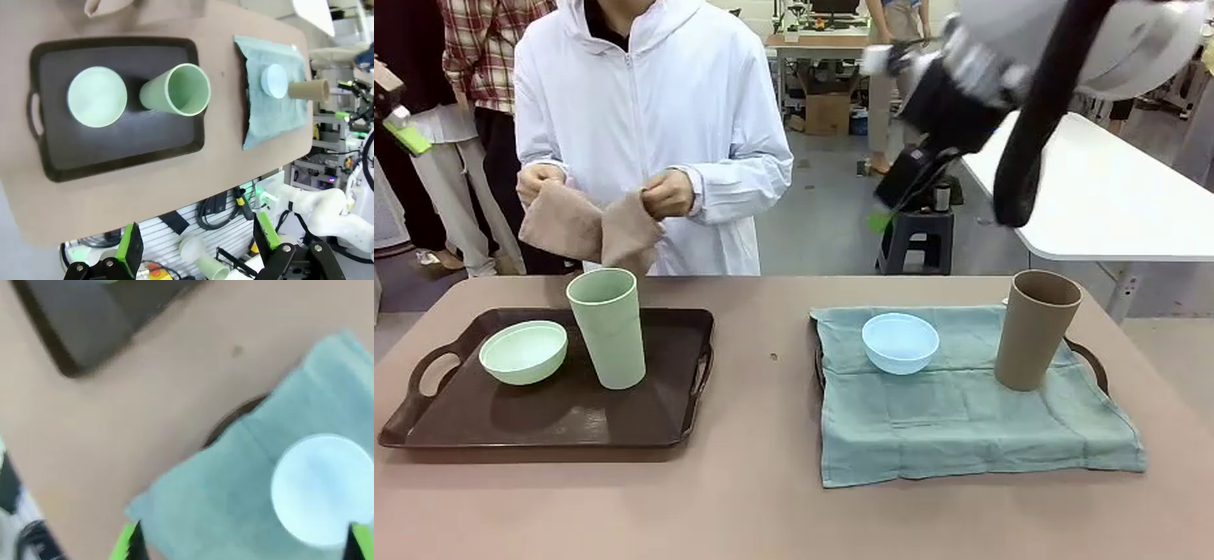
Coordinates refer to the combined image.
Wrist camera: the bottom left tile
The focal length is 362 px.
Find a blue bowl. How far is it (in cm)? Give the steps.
Location: (325, 491)
Edge pixels: (281, 524), (367, 453)
Size in pixels = √((367 - 281)² + (524 - 453)²) = 112 px
Actual size ≈ 11.5 cm
Distance = focal length × actual size / size in pixels = 362 × 11.5 / 112 = 37.2 cm
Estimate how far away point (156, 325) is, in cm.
44.9
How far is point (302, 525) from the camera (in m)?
0.363
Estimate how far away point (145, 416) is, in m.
0.442
